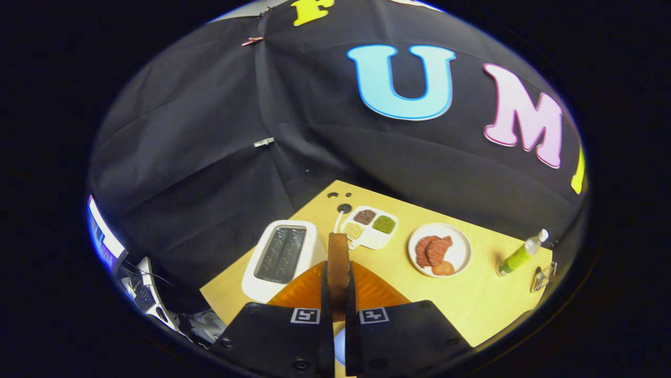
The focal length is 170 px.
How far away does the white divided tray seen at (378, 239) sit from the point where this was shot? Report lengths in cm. roughly 47.8 centimeters
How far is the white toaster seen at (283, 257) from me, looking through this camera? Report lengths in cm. roughly 29.8 centimeters
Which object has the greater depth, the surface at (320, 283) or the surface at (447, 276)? the surface at (447, 276)
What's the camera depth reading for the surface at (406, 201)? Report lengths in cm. roughly 66.4 centimeters
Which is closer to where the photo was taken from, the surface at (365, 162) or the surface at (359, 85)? the surface at (359, 85)
